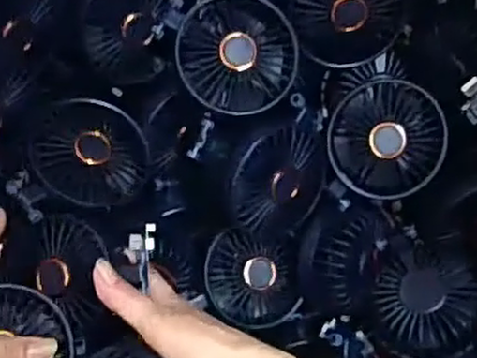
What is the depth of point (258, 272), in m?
0.546
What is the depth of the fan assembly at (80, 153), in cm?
52.5
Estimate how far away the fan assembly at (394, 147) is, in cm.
52.3
